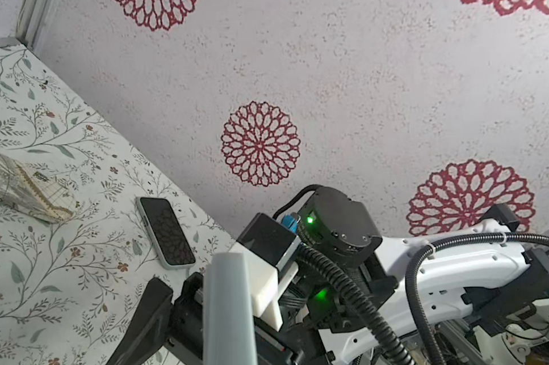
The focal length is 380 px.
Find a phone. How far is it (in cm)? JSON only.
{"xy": [164, 226], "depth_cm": 68.7}
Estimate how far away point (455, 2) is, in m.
0.597
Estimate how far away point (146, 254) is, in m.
0.639
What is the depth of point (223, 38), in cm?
72.8
